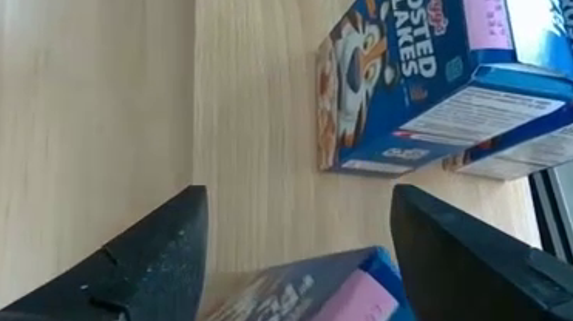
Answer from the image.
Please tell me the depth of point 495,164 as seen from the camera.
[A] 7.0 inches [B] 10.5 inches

B

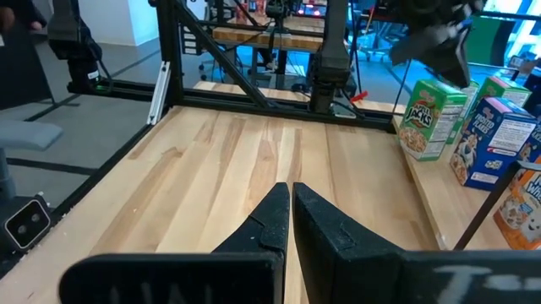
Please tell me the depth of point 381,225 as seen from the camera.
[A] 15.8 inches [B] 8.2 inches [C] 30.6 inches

A

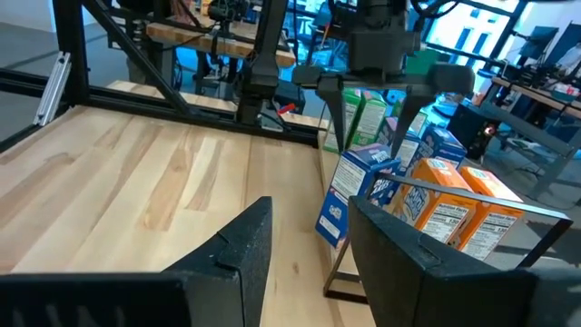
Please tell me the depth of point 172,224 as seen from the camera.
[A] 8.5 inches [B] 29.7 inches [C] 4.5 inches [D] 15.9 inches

D

